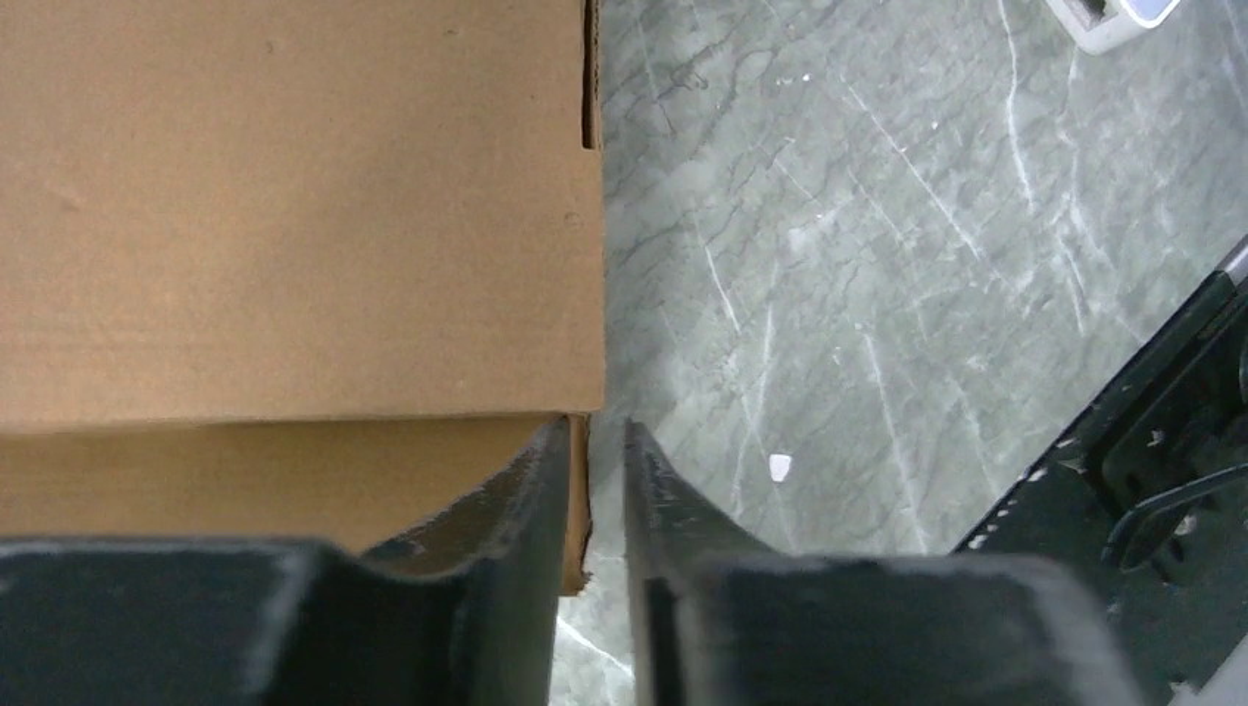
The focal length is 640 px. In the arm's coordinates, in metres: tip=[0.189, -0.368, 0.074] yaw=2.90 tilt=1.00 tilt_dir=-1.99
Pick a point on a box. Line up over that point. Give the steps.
Box: at (300, 169)
Spot straight below the gripper: (555, 426)
Offset right in the image ≈ -0.064 m
Offset up in the image ≈ 0.052 m
Image right, in the arm's axes = (cos(yaw), sin(yaw)) = (cos(2.90), sin(2.90)) = (-0.971, 0.239)
Image up, in the arm's axes = (-sin(yaw), cos(yaw)) = (-0.239, -0.971)
Move = offset right * image right + offset up * image up = -0.064 * (-0.971, 0.239) + 0.052 * (-0.239, -0.971) = (0.050, -0.066) m
Goal = tip + move = (0.189, -0.368) + (0.050, -0.066) = (0.239, -0.434) m
Distance to move = sqrt(0.050^2 + (-0.066)^2) = 0.083 m
Lined up to begin with (within 0.02 m)? 0.083 >= 0.02, so no
